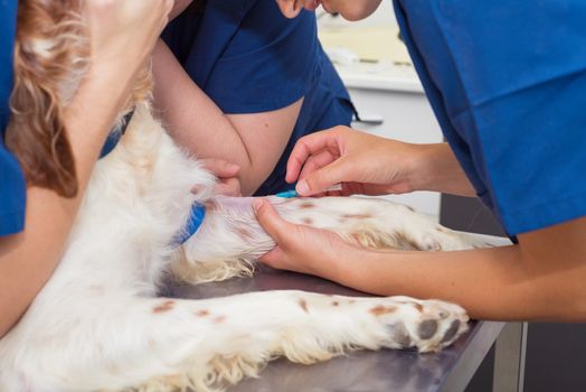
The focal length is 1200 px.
Give me the depth of the blue tape on leg. Use m. 1.36 m
